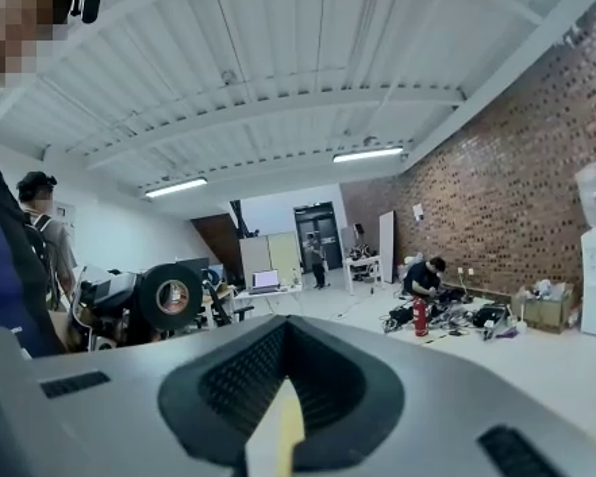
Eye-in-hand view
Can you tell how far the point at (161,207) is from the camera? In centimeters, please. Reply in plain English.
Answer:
As far as I can tell, the point at (161,207) is 423 cm from the camera.
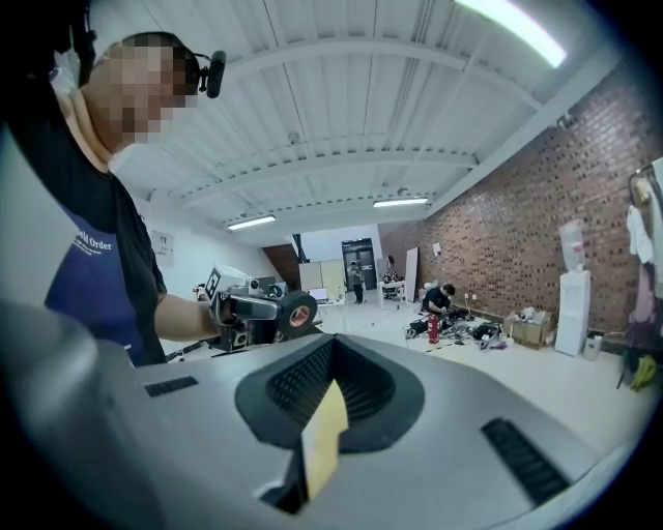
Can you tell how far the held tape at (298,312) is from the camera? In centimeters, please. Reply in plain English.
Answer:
As far as I can tell, the held tape at (298,312) is 24 cm from the camera.
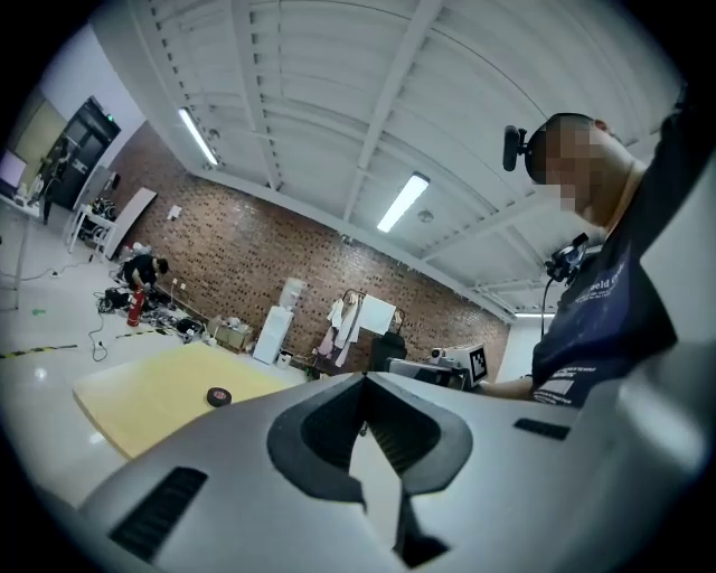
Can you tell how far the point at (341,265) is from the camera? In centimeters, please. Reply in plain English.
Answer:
As far as I can tell, the point at (341,265) is 295 cm from the camera.
